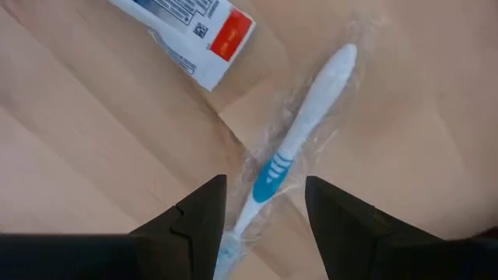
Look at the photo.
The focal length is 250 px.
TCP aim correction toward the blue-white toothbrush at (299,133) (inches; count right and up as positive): (0.7, 0.5)
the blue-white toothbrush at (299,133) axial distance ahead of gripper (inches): 1.2
